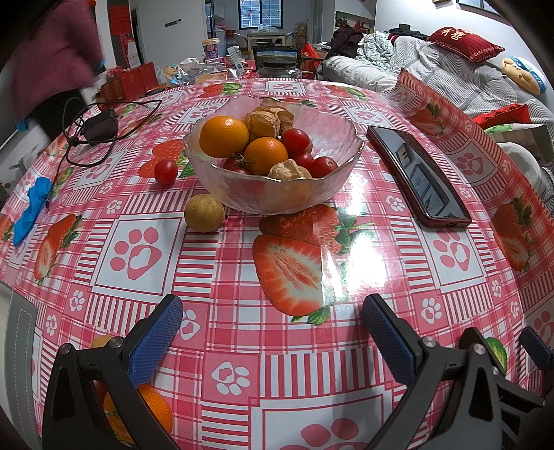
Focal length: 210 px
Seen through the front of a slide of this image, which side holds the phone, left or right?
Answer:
right
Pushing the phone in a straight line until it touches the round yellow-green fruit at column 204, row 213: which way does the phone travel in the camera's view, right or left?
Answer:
left
